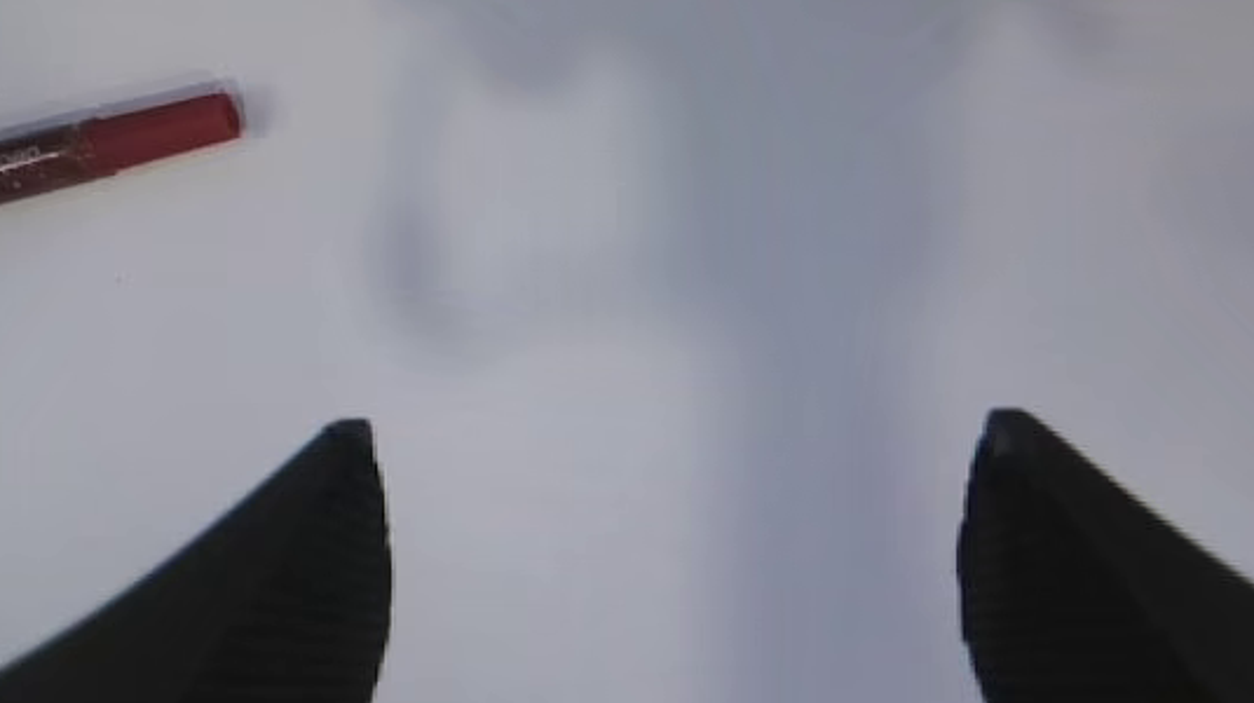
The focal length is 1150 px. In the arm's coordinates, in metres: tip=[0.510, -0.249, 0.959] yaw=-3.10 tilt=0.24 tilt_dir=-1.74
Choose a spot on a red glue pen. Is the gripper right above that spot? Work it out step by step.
Red glue pen: pixel (83, 148)
Spot straight below the gripper: (622, 180)
Error right in the picture ≈ -0.123 m
Error up in the picture ≈ 0.011 m
Picture right, in the arm's axes = (cos(yaw), sin(yaw)) = (cos(-3.10), sin(-3.10)) = (-0.999, -0.042)
Picture up, in the arm's axes = (-sin(yaw), cos(yaw)) = (0.042, -0.999)
Move = error right × picture right + error up × picture up = -0.123 × (-0.999, -0.042) + 0.011 × (0.042, -0.999) = (0.123, -0.006) m
Target = tip + move = (0.510, -0.249) + (0.123, -0.006) = (0.633, -0.255) m
Distance to move = √(0.123² + (-0.006)²) = 0.123 m
Lined up (within 0.02 m)? 0.123 ≥ 0.02, so no
